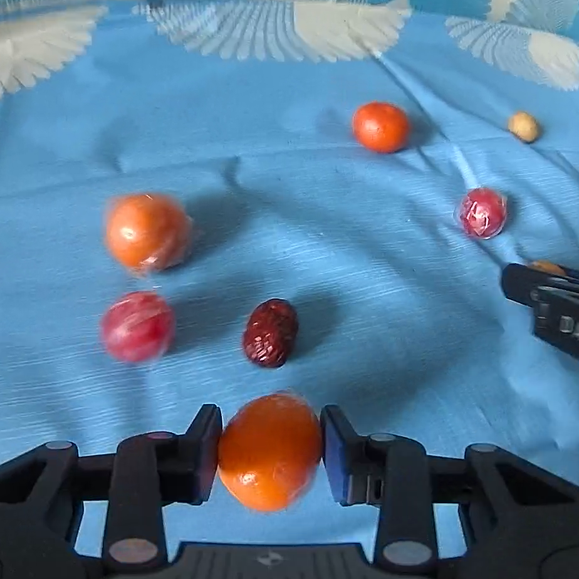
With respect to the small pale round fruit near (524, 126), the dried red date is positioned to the left in the frame.
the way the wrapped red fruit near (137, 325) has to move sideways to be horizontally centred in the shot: right.
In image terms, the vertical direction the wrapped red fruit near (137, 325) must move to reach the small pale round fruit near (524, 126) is up.
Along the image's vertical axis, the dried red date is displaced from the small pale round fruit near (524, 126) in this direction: down.
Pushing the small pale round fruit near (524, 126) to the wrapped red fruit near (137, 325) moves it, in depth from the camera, closer
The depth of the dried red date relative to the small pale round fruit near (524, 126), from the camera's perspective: closer.
